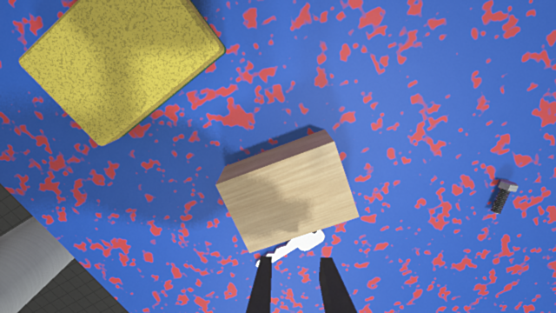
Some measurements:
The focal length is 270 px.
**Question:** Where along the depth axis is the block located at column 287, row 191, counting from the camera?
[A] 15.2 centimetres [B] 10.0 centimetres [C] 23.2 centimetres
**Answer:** [A]

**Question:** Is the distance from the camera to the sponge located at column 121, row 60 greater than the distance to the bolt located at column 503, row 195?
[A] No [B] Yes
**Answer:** [A]

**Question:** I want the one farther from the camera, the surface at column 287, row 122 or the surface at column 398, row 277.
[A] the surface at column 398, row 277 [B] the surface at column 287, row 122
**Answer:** [A]

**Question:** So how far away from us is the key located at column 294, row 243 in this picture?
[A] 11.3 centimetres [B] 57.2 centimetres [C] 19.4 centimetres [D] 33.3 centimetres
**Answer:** [C]

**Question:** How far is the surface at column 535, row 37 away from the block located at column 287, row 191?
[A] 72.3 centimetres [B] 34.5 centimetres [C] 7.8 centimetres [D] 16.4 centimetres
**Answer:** [D]

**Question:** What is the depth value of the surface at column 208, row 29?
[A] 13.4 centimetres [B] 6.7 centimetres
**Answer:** [A]

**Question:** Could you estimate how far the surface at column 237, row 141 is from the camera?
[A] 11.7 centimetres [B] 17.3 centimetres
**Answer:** [B]

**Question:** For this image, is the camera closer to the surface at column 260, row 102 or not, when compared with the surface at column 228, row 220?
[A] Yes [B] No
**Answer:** [A]

